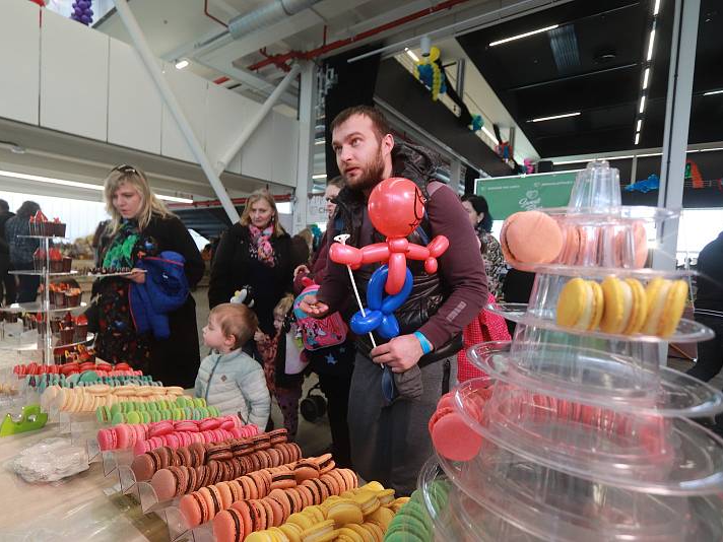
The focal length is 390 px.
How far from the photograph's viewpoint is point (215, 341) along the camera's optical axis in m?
1.55

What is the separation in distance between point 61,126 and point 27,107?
253 millimetres

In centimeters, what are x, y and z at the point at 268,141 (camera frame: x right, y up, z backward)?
(-128, 178, -536)

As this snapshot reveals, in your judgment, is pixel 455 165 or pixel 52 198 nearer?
pixel 52 198

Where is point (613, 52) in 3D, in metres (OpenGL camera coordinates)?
(3.00, 2.60, -4.71)

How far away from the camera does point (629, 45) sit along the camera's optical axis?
180 inches

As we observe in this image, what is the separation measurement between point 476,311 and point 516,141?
9622mm

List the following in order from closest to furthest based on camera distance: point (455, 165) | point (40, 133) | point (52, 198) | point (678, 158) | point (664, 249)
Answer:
point (664, 249) → point (678, 158) → point (40, 133) → point (52, 198) → point (455, 165)

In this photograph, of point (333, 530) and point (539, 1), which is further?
point (539, 1)

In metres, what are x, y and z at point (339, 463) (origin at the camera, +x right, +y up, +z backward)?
(-0.12, -1.04, -2.12)

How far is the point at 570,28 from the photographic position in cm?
438

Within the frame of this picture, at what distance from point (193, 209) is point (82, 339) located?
644cm

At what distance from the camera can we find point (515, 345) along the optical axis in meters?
0.62

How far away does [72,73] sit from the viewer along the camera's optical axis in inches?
134

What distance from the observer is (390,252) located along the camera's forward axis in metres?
0.93

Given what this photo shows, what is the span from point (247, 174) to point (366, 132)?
174 inches

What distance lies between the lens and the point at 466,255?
3.48 ft

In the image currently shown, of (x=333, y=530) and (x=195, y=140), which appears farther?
(x=195, y=140)

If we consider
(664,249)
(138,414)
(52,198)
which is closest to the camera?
(664,249)

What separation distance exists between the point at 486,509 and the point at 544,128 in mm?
8868

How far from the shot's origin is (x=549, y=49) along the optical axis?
485cm

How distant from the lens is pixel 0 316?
179 cm

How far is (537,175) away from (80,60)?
178 inches
